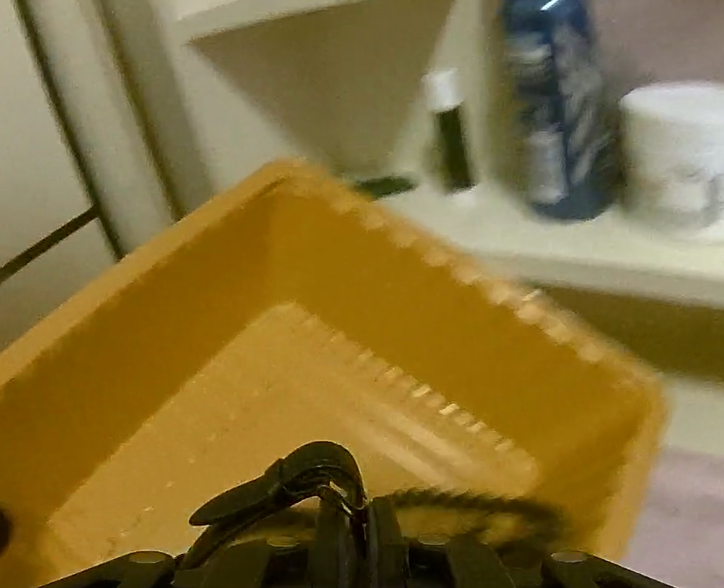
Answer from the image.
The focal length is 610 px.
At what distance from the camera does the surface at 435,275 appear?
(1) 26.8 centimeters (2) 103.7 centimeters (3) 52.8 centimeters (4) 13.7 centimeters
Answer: 1
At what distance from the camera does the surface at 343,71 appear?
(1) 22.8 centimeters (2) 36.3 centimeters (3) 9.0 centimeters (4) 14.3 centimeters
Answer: 2
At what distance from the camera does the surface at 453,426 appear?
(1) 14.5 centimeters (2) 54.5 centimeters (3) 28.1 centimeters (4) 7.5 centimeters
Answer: 3
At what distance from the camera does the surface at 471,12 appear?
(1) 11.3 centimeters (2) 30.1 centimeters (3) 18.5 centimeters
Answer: 2
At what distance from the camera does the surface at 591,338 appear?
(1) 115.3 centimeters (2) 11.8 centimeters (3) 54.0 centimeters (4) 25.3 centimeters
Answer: 4
